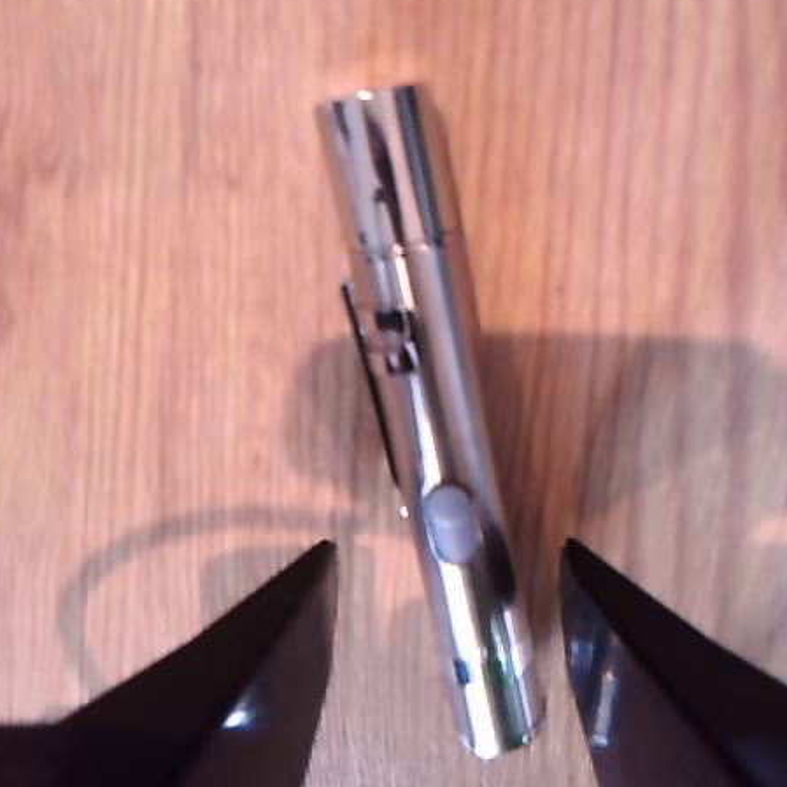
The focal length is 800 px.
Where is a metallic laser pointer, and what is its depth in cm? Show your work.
Location: (425, 414)
Edges: (373, 88), (485, 759)
Apparent size = √((485 − 373)² + (759 − 88)²) = 680 px
True size ≈ 10.9 cm
Depth = focal length × true size / apparent size = 800 × 10.9 / 680 = 12.8 cm
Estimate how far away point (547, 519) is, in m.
0.144
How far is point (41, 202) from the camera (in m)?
0.123
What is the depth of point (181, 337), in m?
0.130
